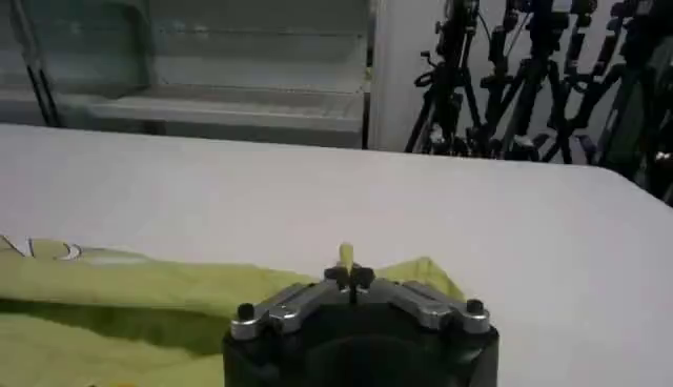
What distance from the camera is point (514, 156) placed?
3.711 feet

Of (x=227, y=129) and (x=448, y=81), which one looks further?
(x=227, y=129)

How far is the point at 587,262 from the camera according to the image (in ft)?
1.067

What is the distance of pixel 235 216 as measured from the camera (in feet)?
1.281

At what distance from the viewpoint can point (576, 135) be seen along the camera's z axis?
4.073ft

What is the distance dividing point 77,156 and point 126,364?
1.526 feet

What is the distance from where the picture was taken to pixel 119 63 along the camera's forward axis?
1.264 metres

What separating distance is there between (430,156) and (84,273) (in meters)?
0.485

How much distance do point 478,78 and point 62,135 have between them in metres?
1.339

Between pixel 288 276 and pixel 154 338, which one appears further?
pixel 288 276

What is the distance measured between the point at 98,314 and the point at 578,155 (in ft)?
4.855

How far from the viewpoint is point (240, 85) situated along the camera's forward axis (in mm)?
1397

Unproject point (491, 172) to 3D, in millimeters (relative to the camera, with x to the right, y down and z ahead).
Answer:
(227, -41, 522)

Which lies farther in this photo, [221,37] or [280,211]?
[221,37]

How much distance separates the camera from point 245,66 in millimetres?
1360

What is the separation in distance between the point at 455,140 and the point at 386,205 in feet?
2.401

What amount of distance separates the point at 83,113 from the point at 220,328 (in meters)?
1.216

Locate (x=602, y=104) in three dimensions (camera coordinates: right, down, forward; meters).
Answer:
(0.910, -0.333, 1.199)

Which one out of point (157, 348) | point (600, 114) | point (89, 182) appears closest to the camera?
point (157, 348)

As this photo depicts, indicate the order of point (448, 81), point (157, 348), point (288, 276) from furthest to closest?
1. point (448, 81)
2. point (288, 276)
3. point (157, 348)

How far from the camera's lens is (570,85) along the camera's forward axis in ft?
3.732

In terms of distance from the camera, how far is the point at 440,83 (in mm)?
1045

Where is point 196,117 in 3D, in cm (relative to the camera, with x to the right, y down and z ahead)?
(-45.2, -25.9, 108.4)
